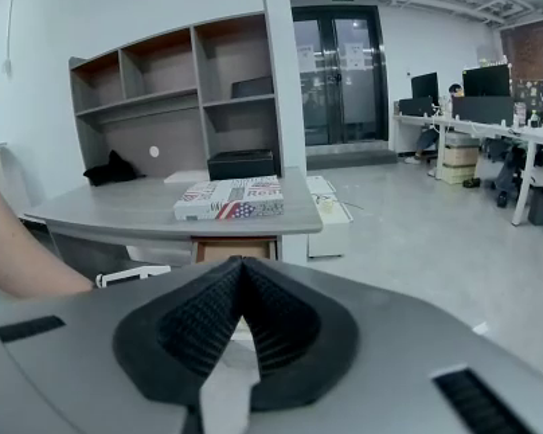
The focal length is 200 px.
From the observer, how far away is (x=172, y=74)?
2.026 feet

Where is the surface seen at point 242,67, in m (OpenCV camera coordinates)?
(-0.098, -0.549, 0.614)

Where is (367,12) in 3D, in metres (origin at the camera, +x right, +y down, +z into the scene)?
(1.802, -3.242, 2.185)

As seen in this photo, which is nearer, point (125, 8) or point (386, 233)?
point (125, 8)

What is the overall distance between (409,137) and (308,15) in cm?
273.7

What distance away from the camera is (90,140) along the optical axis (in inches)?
26.64

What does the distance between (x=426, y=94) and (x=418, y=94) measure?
0.612 ft

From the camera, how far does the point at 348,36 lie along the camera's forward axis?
2432 millimetres

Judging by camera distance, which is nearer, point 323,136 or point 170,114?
point 170,114

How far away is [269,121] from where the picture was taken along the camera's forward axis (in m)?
0.712

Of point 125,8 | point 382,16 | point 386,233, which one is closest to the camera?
point 125,8

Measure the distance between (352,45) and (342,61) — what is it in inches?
14.05

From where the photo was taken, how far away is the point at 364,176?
2.758 m

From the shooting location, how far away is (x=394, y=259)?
132.9 centimetres

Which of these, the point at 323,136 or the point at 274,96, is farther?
the point at 323,136

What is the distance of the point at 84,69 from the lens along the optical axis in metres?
0.500

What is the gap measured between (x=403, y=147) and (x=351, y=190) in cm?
184.0

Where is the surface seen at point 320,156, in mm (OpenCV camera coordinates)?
(834, -972, 3253)

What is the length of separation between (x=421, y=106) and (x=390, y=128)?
0.850 m

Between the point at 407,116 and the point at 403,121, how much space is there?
21.8 cm

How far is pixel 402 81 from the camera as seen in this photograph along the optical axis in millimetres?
2704

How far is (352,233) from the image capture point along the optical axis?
1.660 m

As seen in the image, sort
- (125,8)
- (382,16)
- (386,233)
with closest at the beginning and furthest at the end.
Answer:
1. (125,8)
2. (386,233)
3. (382,16)
